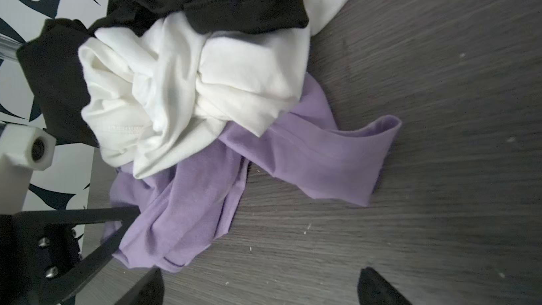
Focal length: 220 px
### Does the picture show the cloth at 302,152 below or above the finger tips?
Above.

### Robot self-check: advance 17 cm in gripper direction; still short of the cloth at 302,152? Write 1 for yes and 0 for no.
0

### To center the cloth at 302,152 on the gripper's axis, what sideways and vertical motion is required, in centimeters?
Right: 3.0 cm, up: 1.4 cm.

